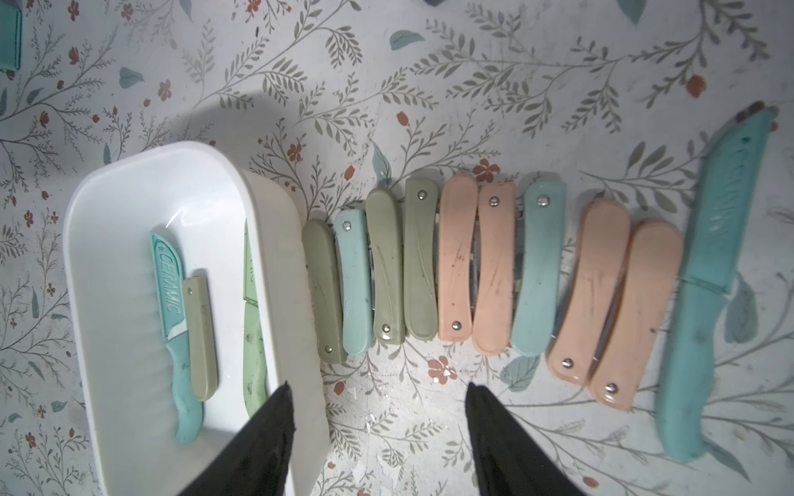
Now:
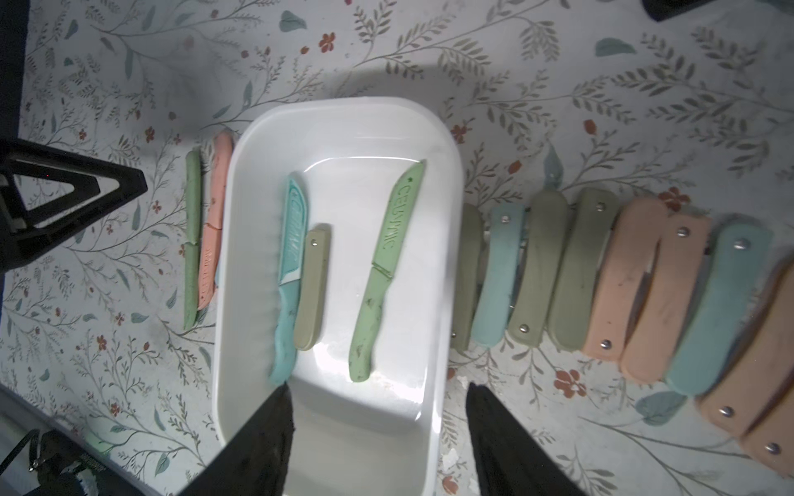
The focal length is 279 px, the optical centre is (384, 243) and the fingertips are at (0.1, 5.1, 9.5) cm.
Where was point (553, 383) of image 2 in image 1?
[428, 373]
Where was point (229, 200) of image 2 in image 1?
[70, 276]
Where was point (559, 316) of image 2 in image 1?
[411, 309]
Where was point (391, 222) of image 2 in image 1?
[251, 254]
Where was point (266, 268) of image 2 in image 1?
[148, 328]
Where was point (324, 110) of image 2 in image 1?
[135, 166]
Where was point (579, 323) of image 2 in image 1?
[430, 311]
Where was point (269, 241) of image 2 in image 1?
[145, 300]
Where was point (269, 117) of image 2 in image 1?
[86, 185]
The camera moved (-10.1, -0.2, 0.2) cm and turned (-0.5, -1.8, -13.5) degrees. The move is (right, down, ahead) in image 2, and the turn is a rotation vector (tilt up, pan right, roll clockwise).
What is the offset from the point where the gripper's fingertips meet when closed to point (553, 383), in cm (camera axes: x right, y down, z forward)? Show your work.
Same point in image 1: (428, 373)
Lens distortion: small
Corrected for the turn = (428, 373) rotated by (0.5, 1.8, 13.5) degrees = (405, 378)
Disparity in x = 405 - 553 = -148 px
Pixels from centre = 405 - 384 = 21 px
Depth = (focal length * move right - pixels from centre * move ahead) / disparity = (279 * (-10.1) - 21 * 0.2) / (-148) = (-2817.9 - 4.2) / (-148) = -2822.1 / (-148) = 19.1 cm
Right of the camera: about 11.6 cm
Down from the camera: about 9.0 cm
From the fingertips = (right, down, depth) - fingertips = (11.6, 9.0, 19.1) - (0.1, 5.1, 9.5) = (11.5, 3.9, 9.6) cm
Would the fingertips close on that exact spot? no
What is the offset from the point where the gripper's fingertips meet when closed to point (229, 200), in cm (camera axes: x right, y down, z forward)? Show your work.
Same point in image 1: (70, 276)
Lens distortion: small
Corrected for the turn = (70, 276) rotated by (0.5, 1.8, 13.5) degrees = (90, 202)
Disparity in x = 90 - 229 = -139 px
Pixels from centre = 90 - 384 = -294 px
Depth = (focal length * move right - pixels from centre * move ahead) / disparity = (279 * (-10.1) - (-294) * 0.2) / (-139) = (-2817.9 - (-58.8)) / (-139) = -2759.1 / (-139) = 19.8 cm
Right of the camera: about -11.0 cm
Down from the camera: about -2.8 cm
From the fingertips = (right, down, depth) - fingertips = (-11.0, -2.8, 19.8) - (0.1, 5.1, 9.5) = (-11.1, -7.9, 10.3) cm
Would the fingertips close on that exact spot? no
